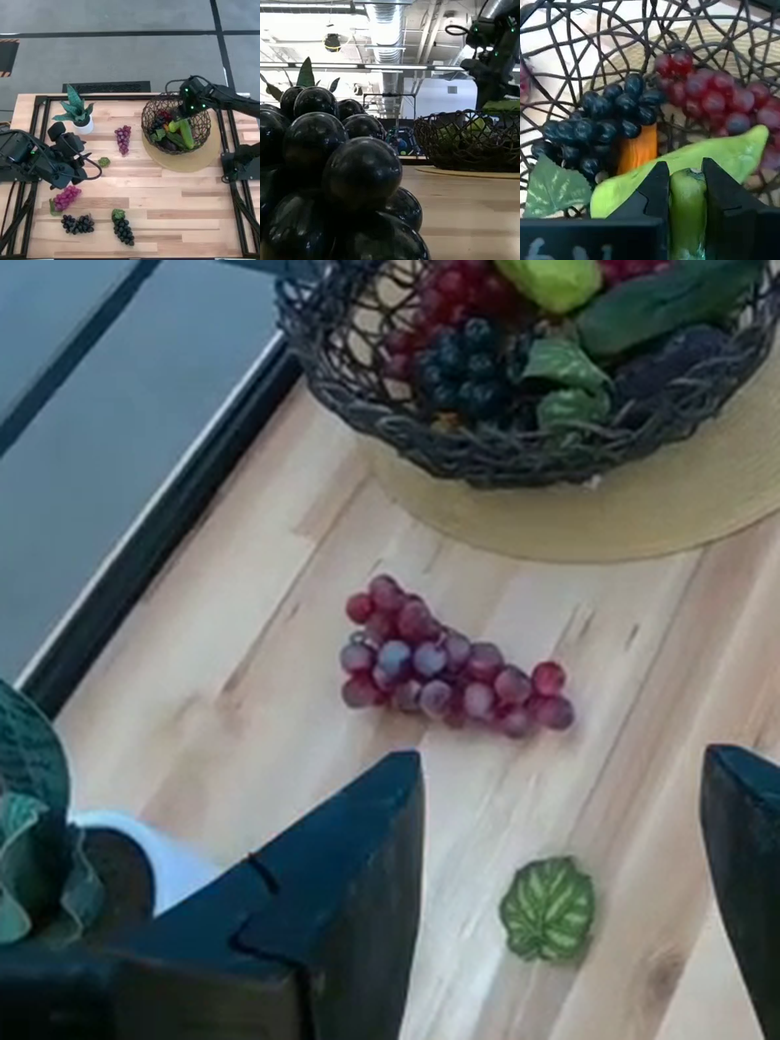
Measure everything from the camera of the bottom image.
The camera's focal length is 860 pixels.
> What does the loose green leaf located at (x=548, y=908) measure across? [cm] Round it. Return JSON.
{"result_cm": 5}
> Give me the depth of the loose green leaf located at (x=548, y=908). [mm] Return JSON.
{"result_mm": 415}
